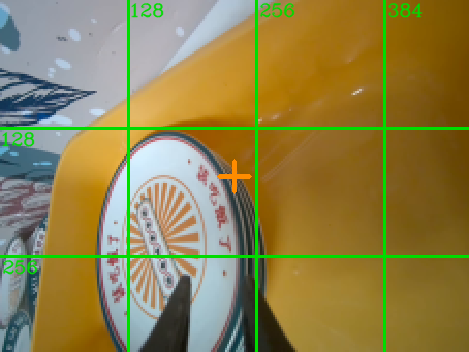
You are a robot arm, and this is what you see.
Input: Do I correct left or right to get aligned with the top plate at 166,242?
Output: Left.
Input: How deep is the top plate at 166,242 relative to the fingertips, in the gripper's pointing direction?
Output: 6.3 centimeters.
